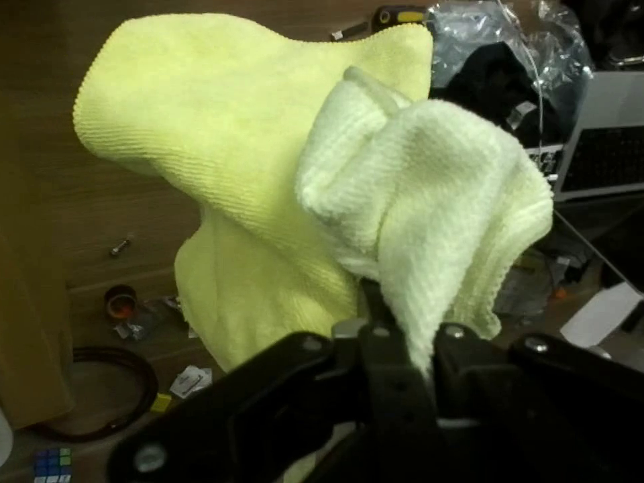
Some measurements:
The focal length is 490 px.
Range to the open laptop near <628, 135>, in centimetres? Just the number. 92.1
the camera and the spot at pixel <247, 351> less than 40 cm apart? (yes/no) yes
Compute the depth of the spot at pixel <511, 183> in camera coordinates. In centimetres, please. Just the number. 13.2
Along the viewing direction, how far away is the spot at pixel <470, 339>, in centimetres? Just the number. 12.7
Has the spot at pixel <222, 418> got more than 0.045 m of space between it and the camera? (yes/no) yes
